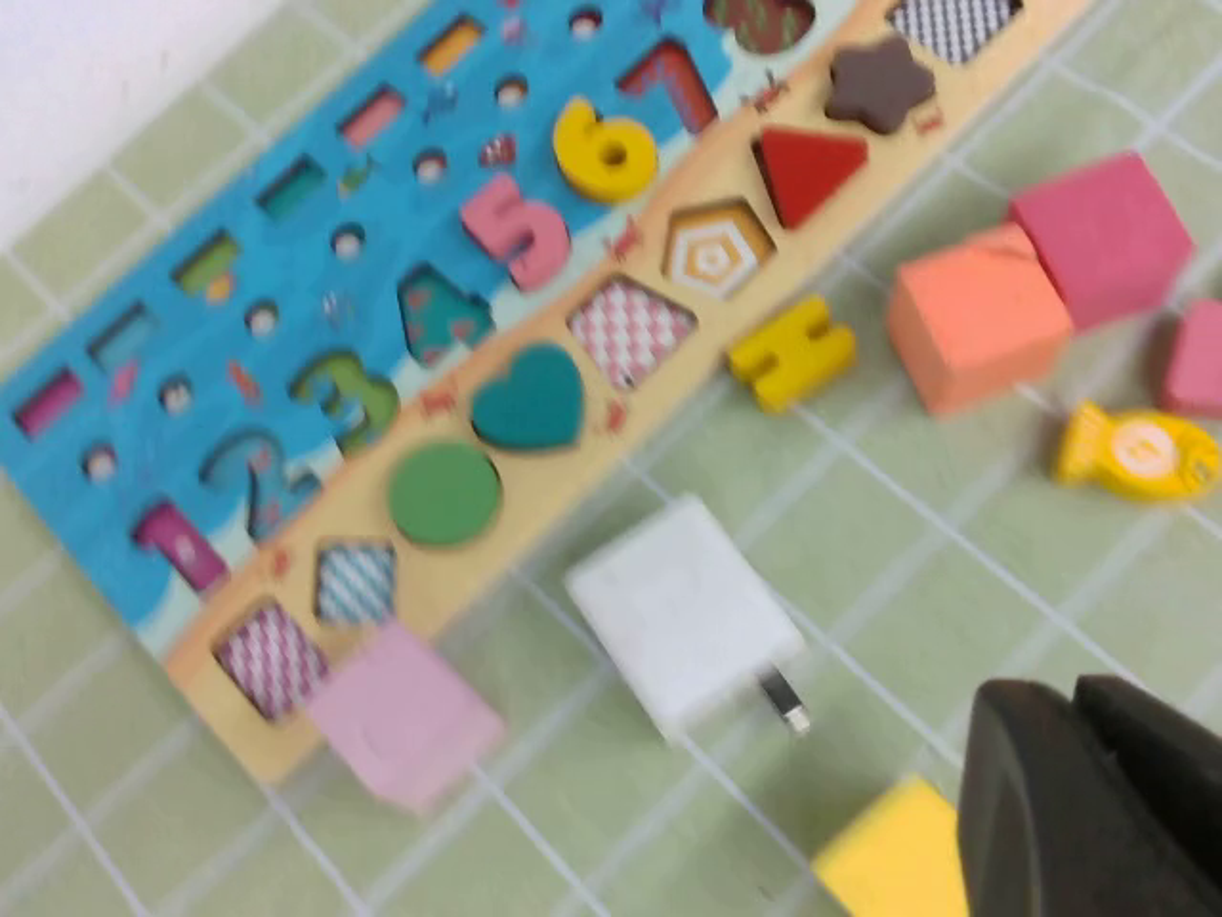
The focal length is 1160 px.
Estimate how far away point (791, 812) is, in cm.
32.0
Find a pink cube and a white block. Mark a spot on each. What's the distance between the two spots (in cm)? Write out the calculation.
Pink cube: pixel (401, 717), depth ≈ 31.1 cm
White block: pixel (682, 618), depth ≈ 31.6 cm
Difference in the image plane ≈ 7.9 cm
Depth difference = 31.6 − 31.1 = 0.5 cm
Total distance = √(difference in the image plane² + depth difference²) = √(7.9² + 0.5²) = 7.9 cm
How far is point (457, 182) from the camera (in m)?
0.41
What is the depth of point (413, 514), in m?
0.36
